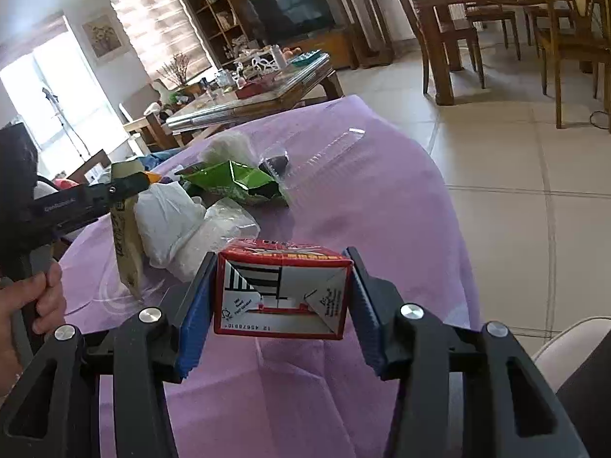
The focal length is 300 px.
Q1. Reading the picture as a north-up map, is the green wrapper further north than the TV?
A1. No

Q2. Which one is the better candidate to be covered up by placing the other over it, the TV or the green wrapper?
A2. The green wrapper

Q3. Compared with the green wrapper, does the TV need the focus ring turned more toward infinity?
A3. Yes

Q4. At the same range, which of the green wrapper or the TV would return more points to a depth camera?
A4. The TV

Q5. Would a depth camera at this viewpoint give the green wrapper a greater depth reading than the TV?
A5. No

